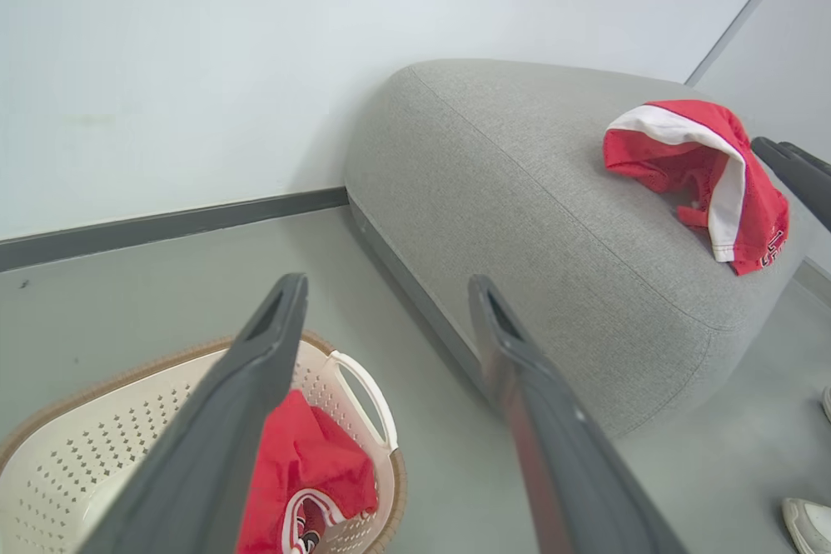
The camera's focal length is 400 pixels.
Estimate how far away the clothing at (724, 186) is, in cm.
40.2
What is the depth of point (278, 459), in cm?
35.5
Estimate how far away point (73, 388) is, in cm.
44.7
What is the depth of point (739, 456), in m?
0.68
